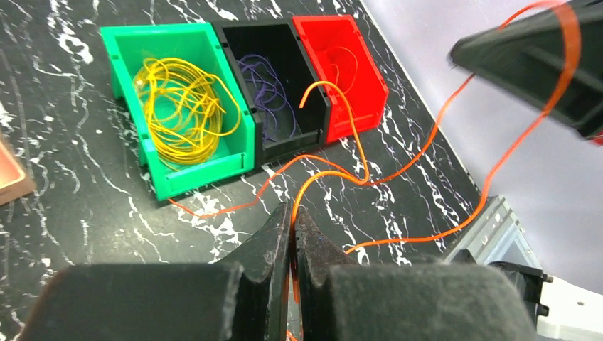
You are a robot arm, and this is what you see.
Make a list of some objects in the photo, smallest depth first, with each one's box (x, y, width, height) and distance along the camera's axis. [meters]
- green plastic bin: [100, 23, 155, 177], 0.329 m
- yellow cable: [134, 58, 108, 112], 0.389 m
- black plastic bin: [213, 18, 118, 149], 0.451 m
- purple cable: [238, 54, 59, 88], 0.470 m
- red plastic bin: [292, 15, 97, 128], 0.525 m

